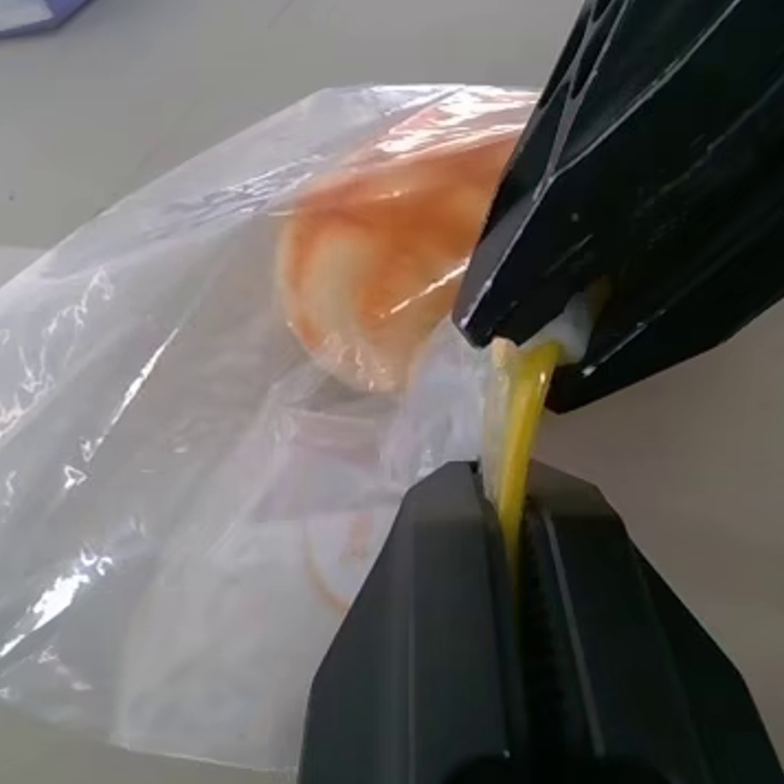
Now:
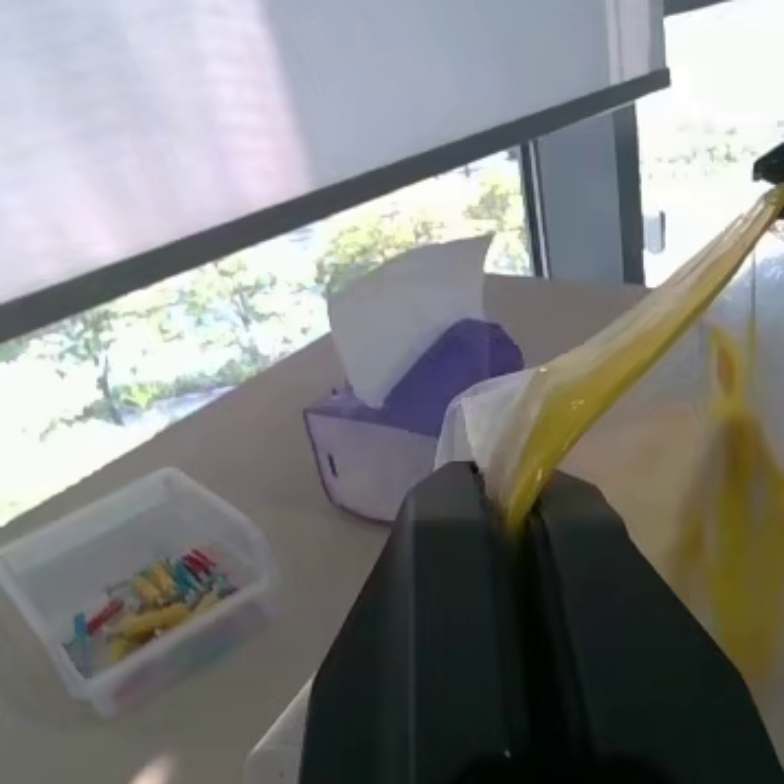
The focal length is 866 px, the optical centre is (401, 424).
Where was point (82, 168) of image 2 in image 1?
out of view
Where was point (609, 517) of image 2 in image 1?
on the gripper
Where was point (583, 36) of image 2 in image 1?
out of view
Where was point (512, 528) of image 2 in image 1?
on the gripper
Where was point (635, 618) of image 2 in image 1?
on the gripper
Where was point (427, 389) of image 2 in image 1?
out of view
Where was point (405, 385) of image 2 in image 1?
out of view
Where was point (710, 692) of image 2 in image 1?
on the gripper
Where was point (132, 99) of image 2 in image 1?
out of view
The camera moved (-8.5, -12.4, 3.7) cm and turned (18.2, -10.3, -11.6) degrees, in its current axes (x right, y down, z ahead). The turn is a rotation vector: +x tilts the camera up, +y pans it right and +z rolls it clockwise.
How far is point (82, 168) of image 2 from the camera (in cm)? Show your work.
Same point in image 1: out of view, so can't triangulate
Estimated depth ~ 71.6 cm
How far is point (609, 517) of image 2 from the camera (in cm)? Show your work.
Same point in image 1: it moves with the camera, so can't triangulate
Estimated depth ~ 7.9 cm
